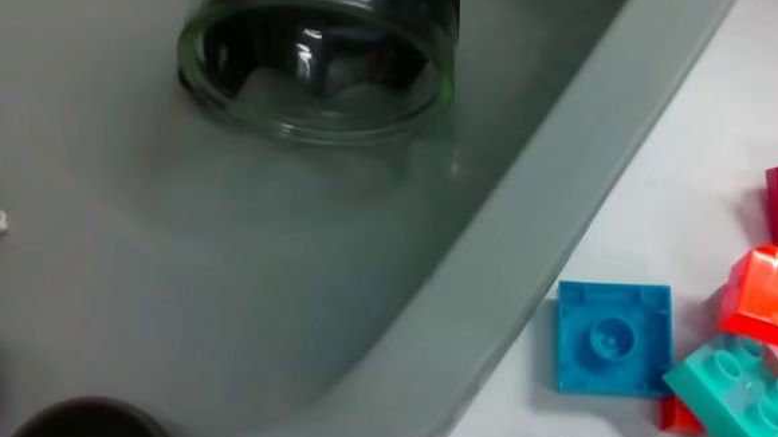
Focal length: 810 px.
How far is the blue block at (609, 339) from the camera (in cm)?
22.7
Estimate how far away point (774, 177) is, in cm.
24.5
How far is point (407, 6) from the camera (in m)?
0.203
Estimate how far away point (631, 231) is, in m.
0.250
